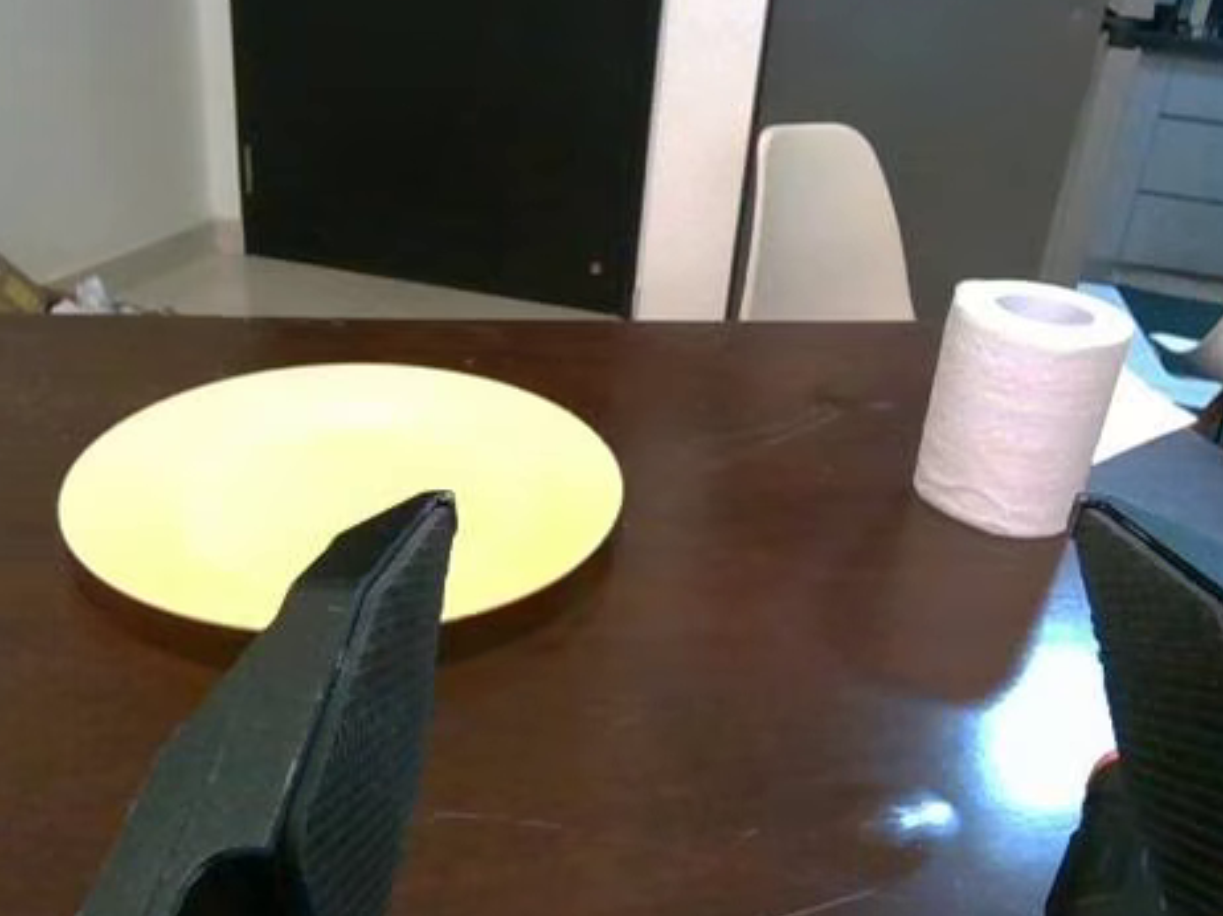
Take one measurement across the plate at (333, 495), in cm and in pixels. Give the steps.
Real span: about 21.1 cm
Edges: (58, 507), (619, 483)
Span in pixels = sqrt((619 - 58)^2 + (507 - 483)^2) = 562 px
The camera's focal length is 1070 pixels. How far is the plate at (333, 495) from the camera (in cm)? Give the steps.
Depth = focal length * real span / span in pixels = 1070 * 21.1 / 562 = 40.2 cm
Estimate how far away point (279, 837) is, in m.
0.064
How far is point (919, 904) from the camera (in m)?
0.279
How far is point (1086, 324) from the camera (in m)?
0.461
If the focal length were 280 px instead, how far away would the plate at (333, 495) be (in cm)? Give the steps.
Depth = focal length * real span / span in pixels = 280 * 21.1 / 562 = 10.5 cm
